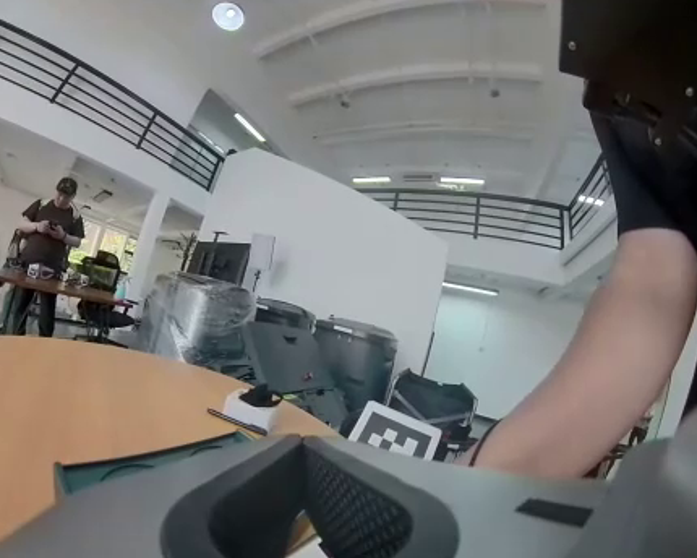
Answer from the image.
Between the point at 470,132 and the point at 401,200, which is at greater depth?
the point at 470,132
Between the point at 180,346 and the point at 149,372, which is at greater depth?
the point at 180,346
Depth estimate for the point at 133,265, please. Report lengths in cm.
354cm
